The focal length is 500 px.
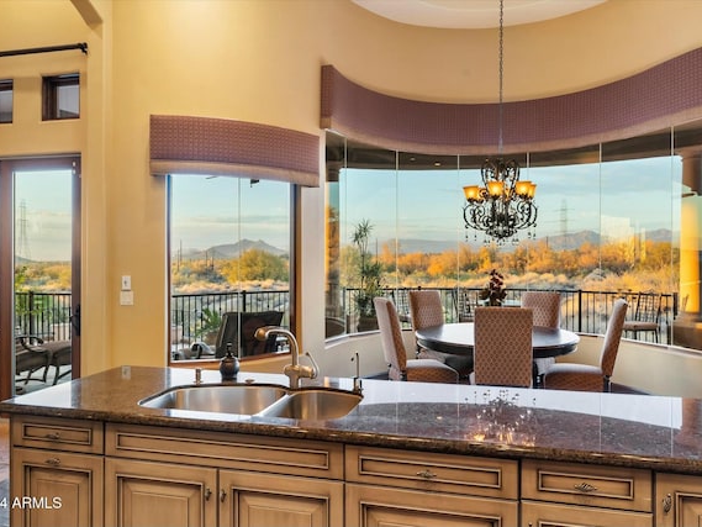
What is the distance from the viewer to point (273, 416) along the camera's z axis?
209cm

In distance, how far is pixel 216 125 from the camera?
4.49m

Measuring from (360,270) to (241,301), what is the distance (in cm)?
207

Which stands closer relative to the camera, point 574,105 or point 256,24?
point 256,24

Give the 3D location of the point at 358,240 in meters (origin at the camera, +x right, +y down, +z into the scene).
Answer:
(0.10, -0.30, 6.52)

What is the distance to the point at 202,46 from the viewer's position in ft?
14.7

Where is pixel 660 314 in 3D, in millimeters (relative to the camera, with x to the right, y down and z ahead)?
(3461, 565, 5524)

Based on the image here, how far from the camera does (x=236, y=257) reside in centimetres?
484

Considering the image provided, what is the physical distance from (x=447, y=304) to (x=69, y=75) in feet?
17.1

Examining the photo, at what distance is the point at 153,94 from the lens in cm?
441

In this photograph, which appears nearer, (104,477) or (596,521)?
(596,521)

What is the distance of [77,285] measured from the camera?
4624mm

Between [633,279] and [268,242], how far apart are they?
432cm

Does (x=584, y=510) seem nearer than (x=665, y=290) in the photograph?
Yes

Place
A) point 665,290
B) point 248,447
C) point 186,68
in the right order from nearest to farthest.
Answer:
point 248,447 < point 186,68 < point 665,290

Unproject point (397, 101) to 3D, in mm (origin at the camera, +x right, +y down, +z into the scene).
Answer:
(605, -2079, 6472)

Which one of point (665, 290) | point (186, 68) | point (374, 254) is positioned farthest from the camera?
point (374, 254)

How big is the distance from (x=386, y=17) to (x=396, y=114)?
1.17m

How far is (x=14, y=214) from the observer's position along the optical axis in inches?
188

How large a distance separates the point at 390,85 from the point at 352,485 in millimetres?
5584

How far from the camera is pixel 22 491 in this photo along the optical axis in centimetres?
210

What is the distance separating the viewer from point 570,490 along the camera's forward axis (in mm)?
1533

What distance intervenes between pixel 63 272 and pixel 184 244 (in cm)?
115
